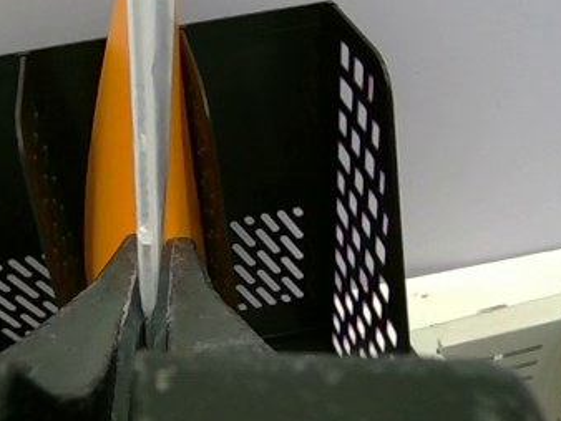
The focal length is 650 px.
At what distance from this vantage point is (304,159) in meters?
0.398

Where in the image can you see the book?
(148, 24)

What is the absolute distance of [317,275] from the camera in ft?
1.489

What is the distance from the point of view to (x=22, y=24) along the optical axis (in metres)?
0.361

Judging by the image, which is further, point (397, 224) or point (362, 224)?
point (362, 224)

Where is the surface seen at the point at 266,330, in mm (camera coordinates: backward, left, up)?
(-483, 11, -87)

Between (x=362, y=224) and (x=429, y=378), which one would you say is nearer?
(x=429, y=378)

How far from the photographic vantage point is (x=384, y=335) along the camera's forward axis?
35.5 centimetres

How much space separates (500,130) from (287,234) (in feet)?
0.633

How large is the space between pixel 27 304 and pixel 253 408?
16.09 inches

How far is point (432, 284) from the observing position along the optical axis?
569mm

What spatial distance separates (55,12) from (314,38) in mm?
152

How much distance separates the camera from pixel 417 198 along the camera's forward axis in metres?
0.532

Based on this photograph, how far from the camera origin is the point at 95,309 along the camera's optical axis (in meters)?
0.097

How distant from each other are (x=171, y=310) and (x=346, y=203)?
0.275m

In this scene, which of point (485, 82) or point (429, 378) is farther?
point (485, 82)

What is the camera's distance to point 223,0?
38.9cm

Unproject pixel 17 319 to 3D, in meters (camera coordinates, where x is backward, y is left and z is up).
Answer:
(-0.409, 0.171, -0.071)
